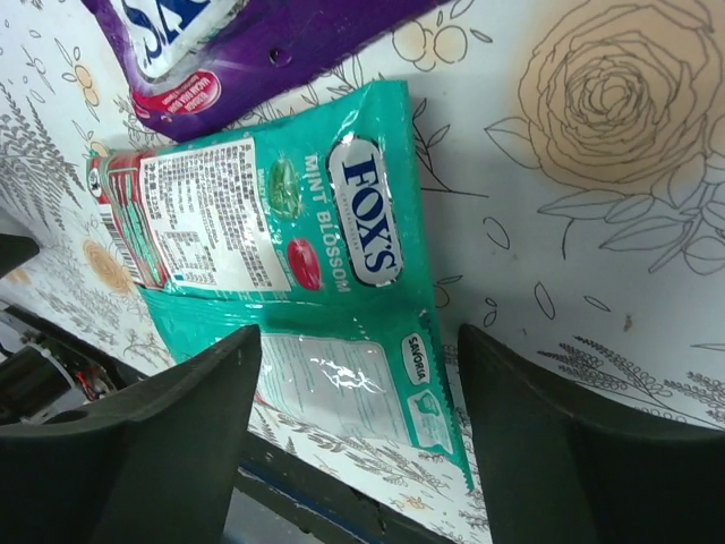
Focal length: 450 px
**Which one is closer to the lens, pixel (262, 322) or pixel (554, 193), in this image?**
pixel (554, 193)

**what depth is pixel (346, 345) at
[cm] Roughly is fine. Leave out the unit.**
14

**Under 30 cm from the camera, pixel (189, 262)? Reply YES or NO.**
YES

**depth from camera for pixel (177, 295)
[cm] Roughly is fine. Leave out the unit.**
18

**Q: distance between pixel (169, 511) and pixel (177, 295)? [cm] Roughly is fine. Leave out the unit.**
11

